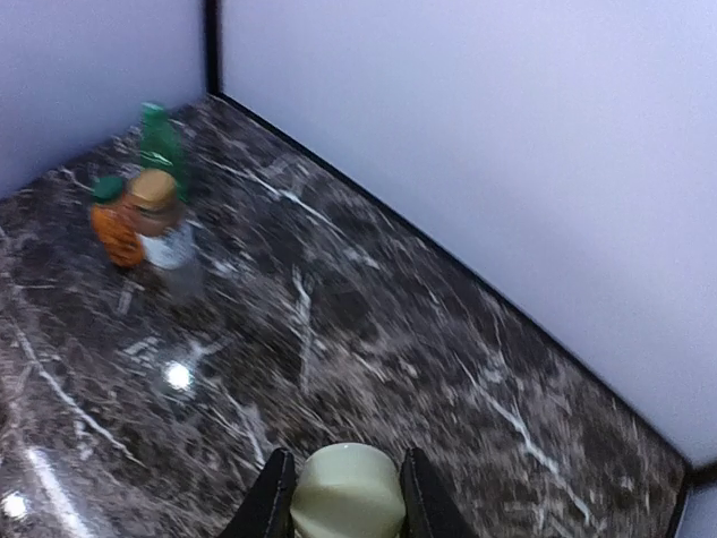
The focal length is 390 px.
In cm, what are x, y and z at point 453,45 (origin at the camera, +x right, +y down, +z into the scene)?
(11.4, -26.4, 39.9)

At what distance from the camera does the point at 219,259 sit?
480mm

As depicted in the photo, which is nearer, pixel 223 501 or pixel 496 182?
pixel 223 501

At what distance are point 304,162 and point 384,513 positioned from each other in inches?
23.85

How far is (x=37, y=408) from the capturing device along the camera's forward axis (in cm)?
31.0

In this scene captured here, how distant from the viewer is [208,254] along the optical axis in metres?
0.483

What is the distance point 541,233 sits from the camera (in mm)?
456

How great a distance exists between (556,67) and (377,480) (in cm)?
41.7

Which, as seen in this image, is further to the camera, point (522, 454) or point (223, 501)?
point (522, 454)

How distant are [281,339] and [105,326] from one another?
0.710ft

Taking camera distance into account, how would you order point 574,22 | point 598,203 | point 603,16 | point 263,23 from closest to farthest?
point 603,16, point 574,22, point 598,203, point 263,23

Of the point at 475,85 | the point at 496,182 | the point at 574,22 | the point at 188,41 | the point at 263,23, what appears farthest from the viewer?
the point at 188,41

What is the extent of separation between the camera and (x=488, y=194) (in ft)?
1.581

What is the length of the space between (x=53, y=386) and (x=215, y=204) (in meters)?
0.338

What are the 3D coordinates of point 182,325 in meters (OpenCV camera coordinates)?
(-0.203, 0.066, 0.416)

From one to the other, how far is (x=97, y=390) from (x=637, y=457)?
68.8 cm

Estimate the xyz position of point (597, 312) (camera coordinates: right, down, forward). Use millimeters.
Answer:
(318, 57, 447)

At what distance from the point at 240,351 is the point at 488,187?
0.365 meters

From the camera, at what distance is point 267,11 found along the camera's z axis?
55.1 cm

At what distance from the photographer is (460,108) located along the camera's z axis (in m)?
0.442

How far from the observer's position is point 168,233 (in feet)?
1.096

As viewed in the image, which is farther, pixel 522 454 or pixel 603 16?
pixel 522 454

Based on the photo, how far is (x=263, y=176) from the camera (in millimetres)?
593
